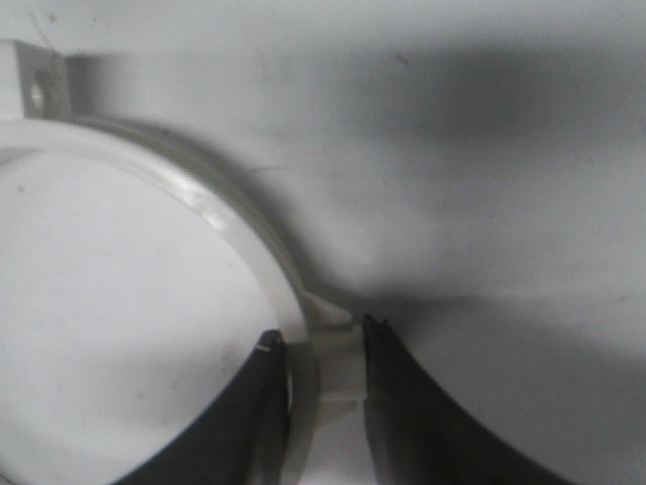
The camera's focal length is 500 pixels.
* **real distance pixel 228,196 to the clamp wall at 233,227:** 0.3in.
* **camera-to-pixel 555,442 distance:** 5.2in.
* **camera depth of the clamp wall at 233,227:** 4.2in.
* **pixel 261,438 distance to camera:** 3.0in.
